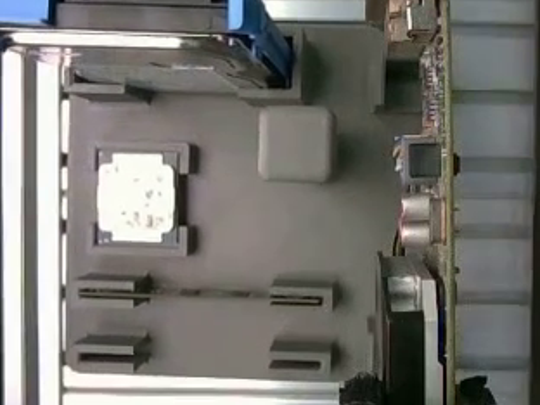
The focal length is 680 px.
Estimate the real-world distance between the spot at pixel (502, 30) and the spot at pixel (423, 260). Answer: 0.28 m
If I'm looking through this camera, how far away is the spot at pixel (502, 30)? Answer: 0.39 m
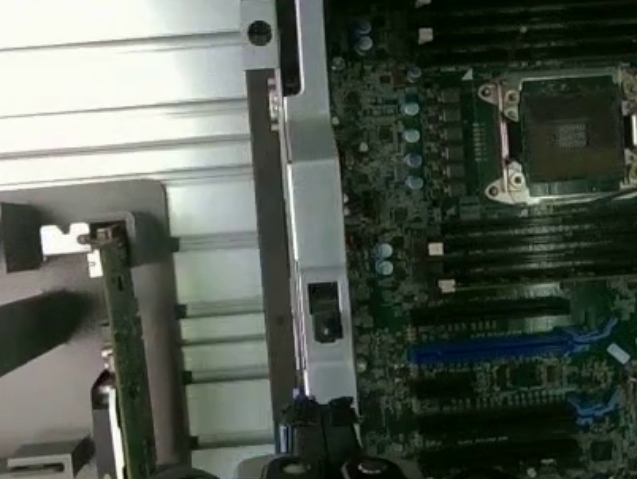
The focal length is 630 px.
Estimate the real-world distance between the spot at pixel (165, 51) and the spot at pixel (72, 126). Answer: 0.07 m
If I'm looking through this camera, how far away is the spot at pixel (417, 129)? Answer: 0.35 m
